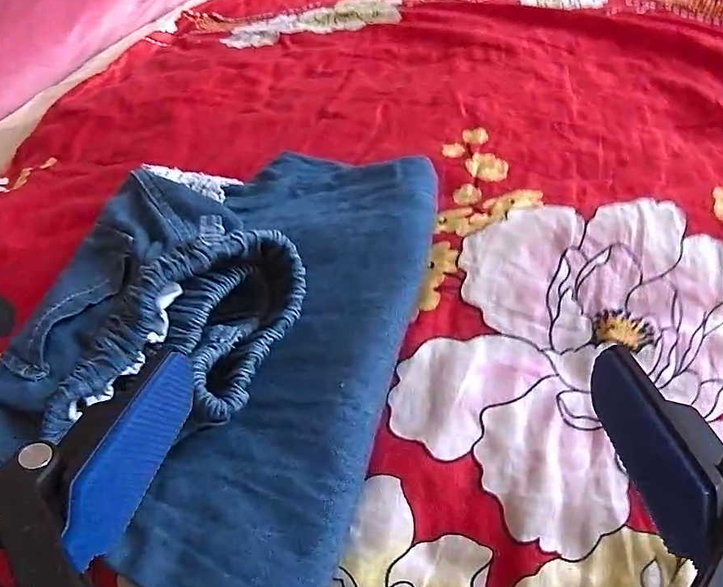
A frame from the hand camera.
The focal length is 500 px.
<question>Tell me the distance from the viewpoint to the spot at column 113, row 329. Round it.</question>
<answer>About 18 centimetres.</answer>
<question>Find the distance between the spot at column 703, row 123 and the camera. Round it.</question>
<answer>About 26 centimetres.</answer>
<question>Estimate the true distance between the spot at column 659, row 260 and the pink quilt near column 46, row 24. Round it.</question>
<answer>About 87 centimetres.</answer>
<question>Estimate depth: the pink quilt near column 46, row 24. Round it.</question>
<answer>About 61 centimetres.</answer>
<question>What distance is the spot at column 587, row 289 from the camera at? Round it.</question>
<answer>About 20 centimetres.</answer>
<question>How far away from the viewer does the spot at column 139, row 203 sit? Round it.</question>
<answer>About 25 centimetres.</answer>
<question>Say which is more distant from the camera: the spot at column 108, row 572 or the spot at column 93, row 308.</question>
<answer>The spot at column 93, row 308.</answer>
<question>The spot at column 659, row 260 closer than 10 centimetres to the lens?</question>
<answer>Nope.</answer>
